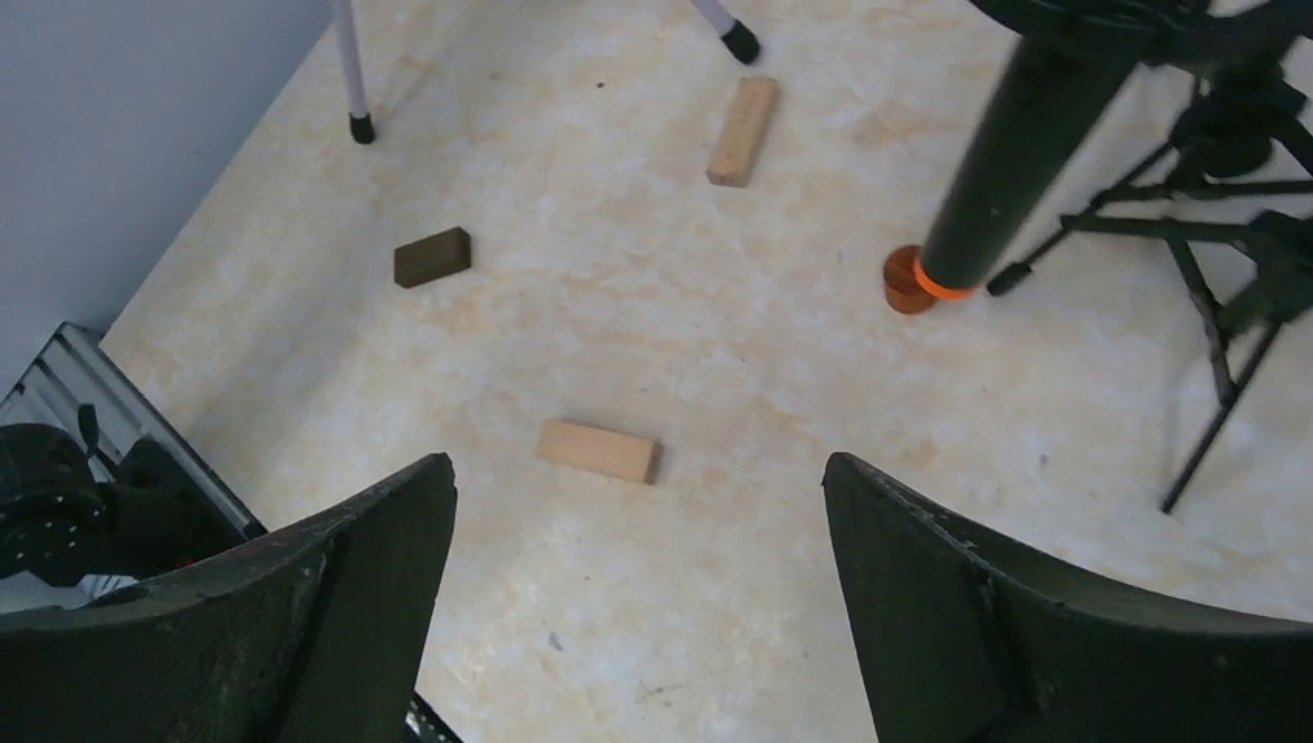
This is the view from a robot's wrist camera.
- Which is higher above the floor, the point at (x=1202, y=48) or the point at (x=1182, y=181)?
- The point at (x=1202, y=48).
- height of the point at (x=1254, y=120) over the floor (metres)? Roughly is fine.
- 0.09 m.
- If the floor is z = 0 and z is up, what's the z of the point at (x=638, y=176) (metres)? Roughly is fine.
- 0.00 m.
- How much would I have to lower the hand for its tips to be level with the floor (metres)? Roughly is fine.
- 0.24 m.
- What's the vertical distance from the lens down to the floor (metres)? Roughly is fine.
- 0.37 m.
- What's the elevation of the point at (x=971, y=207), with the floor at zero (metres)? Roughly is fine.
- 0.12 m.
